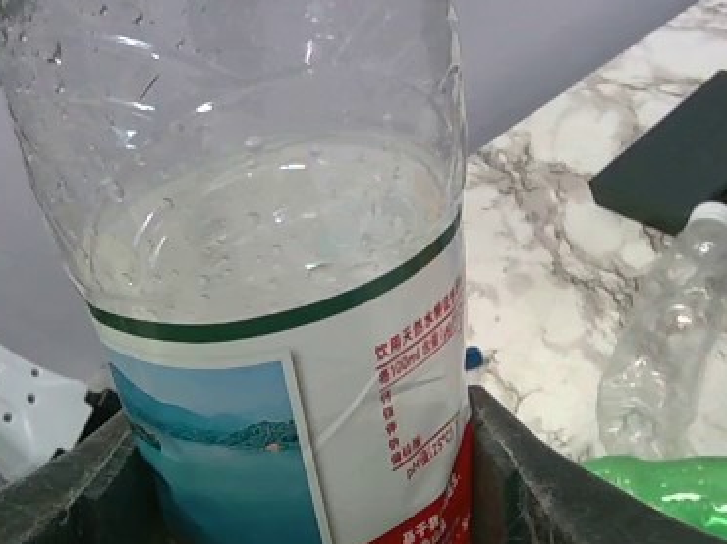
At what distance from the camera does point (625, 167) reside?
62.2cm

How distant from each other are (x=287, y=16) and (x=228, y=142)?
1.6cm

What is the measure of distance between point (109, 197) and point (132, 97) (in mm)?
13

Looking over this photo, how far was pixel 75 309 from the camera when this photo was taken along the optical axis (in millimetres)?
765

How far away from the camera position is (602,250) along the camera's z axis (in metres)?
0.603

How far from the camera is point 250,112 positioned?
0.089 meters

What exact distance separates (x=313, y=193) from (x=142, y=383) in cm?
3.5

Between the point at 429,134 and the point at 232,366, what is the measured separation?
0.038 meters

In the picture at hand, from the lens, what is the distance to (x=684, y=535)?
76 mm

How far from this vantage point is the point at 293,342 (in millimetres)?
94

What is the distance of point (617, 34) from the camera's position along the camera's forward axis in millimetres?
839

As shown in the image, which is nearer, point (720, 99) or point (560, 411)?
point (560, 411)

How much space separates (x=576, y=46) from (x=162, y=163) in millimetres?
811

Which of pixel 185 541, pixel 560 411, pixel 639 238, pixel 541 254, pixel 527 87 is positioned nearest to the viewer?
pixel 185 541

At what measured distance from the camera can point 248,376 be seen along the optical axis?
95 millimetres

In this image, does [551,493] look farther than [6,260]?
No

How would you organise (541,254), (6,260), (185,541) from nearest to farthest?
(185,541)
(541,254)
(6,260)

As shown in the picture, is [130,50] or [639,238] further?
[639,238]

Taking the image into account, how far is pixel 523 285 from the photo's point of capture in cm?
61.5

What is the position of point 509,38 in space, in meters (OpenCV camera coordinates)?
(0.149, -0.238, 0.795)

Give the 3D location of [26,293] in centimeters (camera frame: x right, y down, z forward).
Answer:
(-32.6, 2.1, 74.0)

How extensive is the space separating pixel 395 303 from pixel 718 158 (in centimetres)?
55.7

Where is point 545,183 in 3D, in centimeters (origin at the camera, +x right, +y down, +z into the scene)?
(16.3, -7.9, 69.7)
